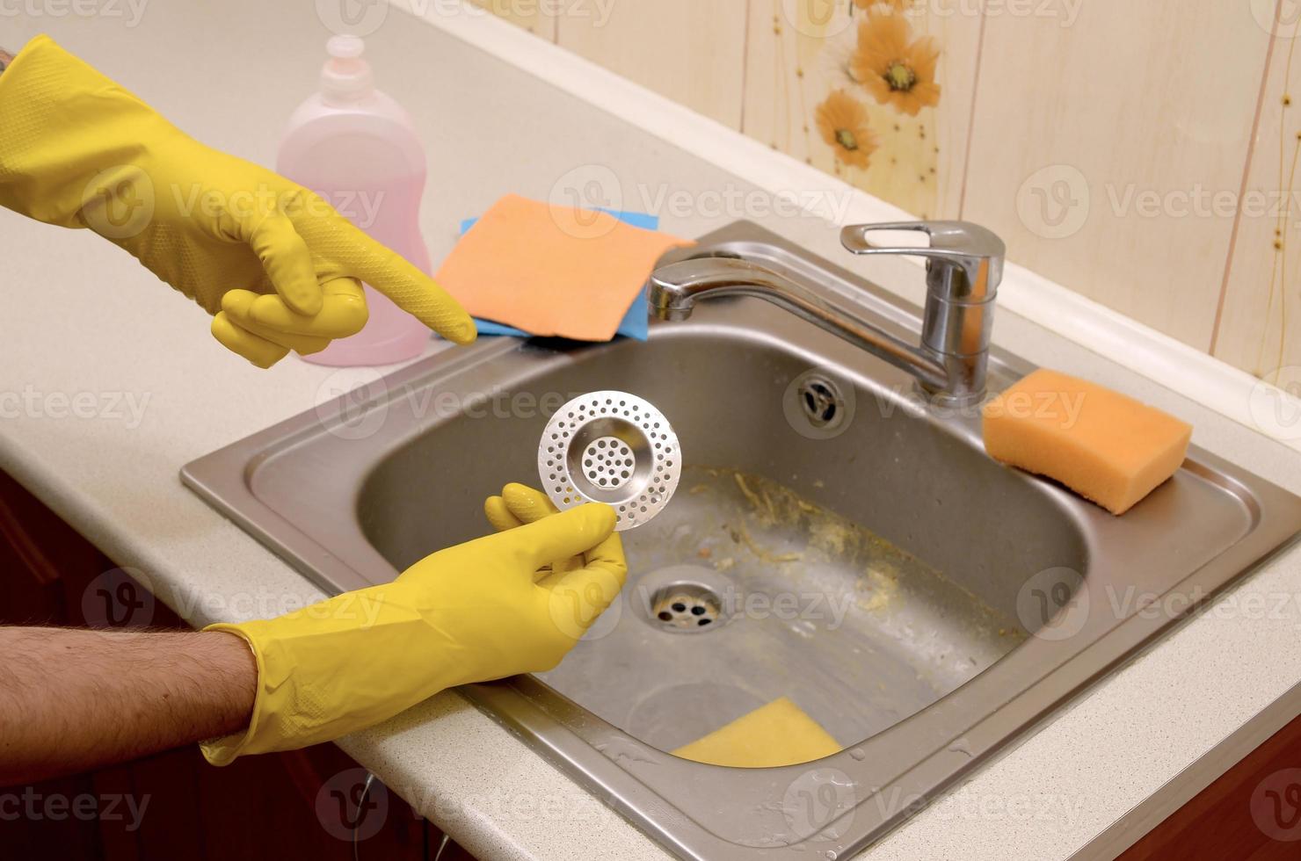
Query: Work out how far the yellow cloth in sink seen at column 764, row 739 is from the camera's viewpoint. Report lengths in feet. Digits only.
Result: 4.0
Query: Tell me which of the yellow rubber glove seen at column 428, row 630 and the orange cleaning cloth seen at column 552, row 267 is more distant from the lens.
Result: orange cleaning cloth
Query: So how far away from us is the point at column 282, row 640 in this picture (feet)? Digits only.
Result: 3.5
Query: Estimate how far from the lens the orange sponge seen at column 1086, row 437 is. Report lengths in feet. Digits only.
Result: 4.1
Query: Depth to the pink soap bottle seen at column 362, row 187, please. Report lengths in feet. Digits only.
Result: 4.5
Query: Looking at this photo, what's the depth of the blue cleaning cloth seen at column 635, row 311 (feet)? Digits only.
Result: 4.6
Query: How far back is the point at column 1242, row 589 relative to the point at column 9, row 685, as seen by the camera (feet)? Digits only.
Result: 0.5
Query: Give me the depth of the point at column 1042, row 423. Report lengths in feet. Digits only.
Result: 4.1
